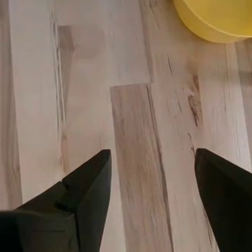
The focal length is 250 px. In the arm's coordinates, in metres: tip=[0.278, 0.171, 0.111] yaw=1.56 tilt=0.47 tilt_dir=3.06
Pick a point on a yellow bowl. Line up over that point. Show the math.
Yellow bowl: at (238, 8)
Spot straight below the gripper: (141, 151)
Gap right in the image ~ 0.101 m
Gap up in the image ~ 0.146 m
Image right, in the arm's axes = (cos(yaw), sin(yaw)) = (cos(1.56), sin(1.56)) = (0.011, 1.000)
Image up, in the arm's axes = (-sin(yaw), cos(yaw)) = (-1.000, 0.011)
Move = gap right * image right + gap up * image up = 0.101 * (0.011, 1.000) + 0.146 * (-1.000, 0.011) = (-0.145, 0.103) m
Target = tip + move = (0.278, 0.171) + (-0.145, 0.103) = (0.133, 0.274) m
Length of the move = sqrt((-0.145)**2 + 0.103**2) = 0.178 m
Lined up before the move (within 0.02 m)? 0.178 >= 0.02, so no
